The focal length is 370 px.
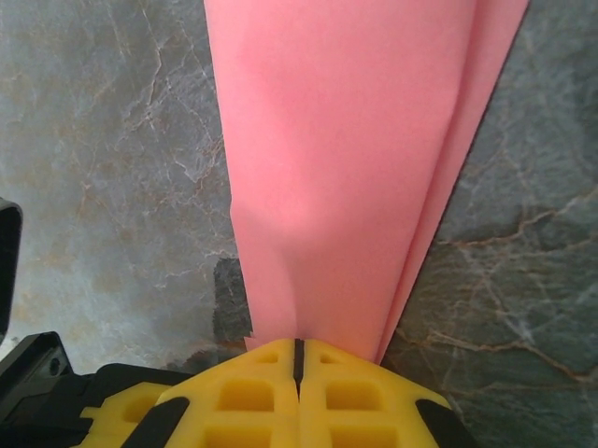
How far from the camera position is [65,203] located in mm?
213

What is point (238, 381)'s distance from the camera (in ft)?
0.231

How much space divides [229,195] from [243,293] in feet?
0.101

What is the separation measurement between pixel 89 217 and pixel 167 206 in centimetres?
8.8

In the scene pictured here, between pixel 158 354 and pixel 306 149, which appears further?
pixel 158 354

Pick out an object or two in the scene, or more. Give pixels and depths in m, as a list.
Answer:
- paper [346,168]: 0.071 m

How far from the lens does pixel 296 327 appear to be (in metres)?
0.092

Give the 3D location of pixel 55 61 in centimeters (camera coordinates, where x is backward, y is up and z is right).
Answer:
(-16.9, 7.5, -11.5)

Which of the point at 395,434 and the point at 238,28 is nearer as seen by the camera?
the point at 395,434

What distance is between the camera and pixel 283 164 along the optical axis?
82 mm

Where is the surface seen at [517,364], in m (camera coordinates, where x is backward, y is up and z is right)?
(-0.062, -0.025, 0.037)

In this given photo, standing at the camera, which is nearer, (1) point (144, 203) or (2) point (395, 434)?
(2) point (395, 434)

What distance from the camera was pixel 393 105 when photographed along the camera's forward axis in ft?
0.204

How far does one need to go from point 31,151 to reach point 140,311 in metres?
0.146

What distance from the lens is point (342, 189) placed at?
7.2 cm

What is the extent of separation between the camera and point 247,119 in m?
0.087

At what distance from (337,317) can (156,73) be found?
9.3cm

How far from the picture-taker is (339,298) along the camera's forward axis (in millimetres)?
81
